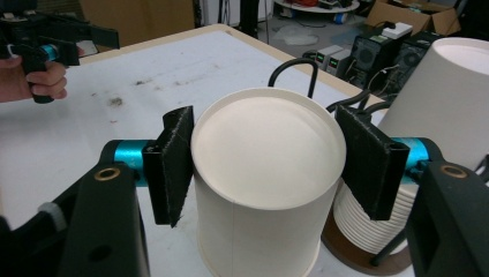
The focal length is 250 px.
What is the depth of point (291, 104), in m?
0.101
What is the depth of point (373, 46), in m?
1.438
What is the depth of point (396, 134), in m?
0.175
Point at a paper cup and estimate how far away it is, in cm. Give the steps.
Location: (269, 150)
Edge pixels: (195, 182), (337, 182)
Size in the image = 337 - 195 = 142 px
Actual size ≈ 4.9 cm
Depth = focal length * actual size / size in the image = 250 * 4.9 / 142 = 8.6 cm
